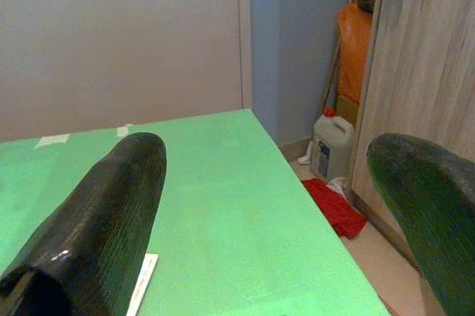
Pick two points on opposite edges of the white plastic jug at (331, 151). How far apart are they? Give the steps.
Real span ≈ 21.7 cm
Opposite edges: (328, 181), (335, 116)
Span in the image = √((335 − 328)² + (181 − 116)²) = 65 px
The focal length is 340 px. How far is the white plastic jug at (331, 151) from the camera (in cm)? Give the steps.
Distance from the camera = focal length × real span / span in the image = 340 × 21.7 / 65 = 113.5 cm
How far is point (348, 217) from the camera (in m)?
1.008
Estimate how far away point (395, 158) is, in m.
0.088
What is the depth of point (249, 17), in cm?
98.7
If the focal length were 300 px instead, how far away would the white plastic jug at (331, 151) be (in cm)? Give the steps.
Distance from the camera = focal length × real span / span in the image = 300 × 21.7 / 65 = 100.2 cm
